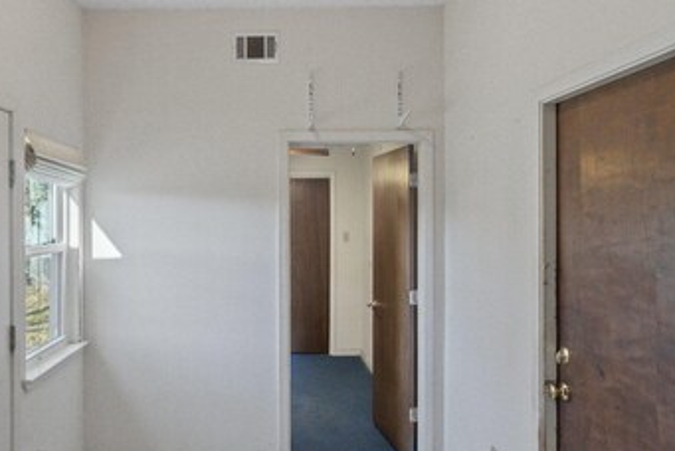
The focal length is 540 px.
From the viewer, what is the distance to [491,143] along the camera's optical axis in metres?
2.62

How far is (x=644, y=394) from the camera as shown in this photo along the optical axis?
5.49 feet

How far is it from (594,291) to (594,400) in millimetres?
353

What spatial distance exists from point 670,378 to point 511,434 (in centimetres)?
93

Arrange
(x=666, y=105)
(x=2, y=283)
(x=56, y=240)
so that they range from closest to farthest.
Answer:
(x=666, y=105) → (x=2, y=283) → (x=56, y=240)

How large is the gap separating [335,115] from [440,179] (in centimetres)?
70

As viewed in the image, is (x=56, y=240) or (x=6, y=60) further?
(x=56, y=240)

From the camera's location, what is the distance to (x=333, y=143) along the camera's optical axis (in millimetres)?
3215

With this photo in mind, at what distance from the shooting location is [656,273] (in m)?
1.63

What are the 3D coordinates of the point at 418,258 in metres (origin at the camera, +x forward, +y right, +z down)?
(3.26, 0.44, 0.19)

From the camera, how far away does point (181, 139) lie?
3.05m

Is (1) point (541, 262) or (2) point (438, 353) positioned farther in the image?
(2) point (438, 353)

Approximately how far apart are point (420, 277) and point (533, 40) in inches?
57.4

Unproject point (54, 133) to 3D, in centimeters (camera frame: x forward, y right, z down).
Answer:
(255, -143, -47)

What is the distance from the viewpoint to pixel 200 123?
10.1ft

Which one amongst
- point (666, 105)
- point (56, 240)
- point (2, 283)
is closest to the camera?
point (666, 105)

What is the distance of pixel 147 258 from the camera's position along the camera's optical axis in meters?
3.04

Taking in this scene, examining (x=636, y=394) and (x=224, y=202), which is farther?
(x=224, y=202)

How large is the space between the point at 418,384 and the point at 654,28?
2.24 metres

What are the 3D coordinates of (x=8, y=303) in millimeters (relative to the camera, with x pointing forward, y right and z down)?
(2065, -1371, 325)

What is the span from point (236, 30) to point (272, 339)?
71.0 inches

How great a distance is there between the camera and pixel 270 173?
3115mm

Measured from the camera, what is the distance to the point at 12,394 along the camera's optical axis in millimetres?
2097
